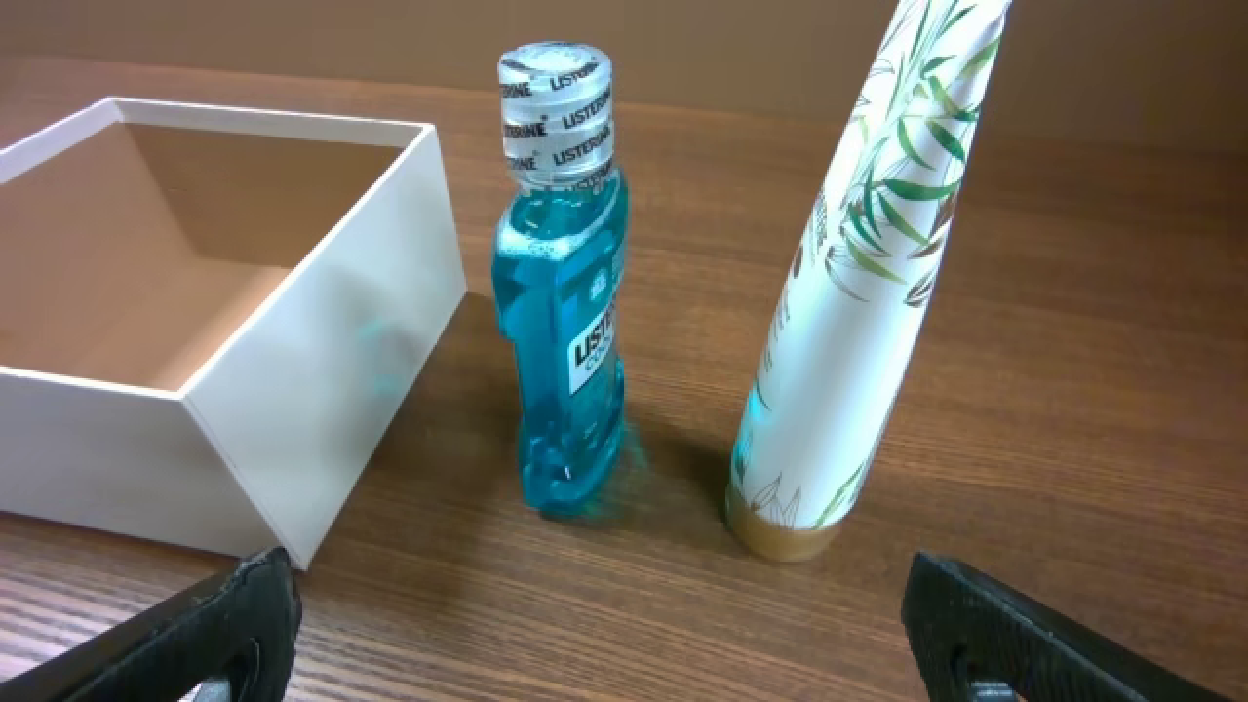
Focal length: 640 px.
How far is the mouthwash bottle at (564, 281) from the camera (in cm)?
20.7
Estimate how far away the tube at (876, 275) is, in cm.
17.2
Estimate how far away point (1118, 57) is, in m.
0.493
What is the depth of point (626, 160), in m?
0.506
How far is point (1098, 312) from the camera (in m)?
0.372
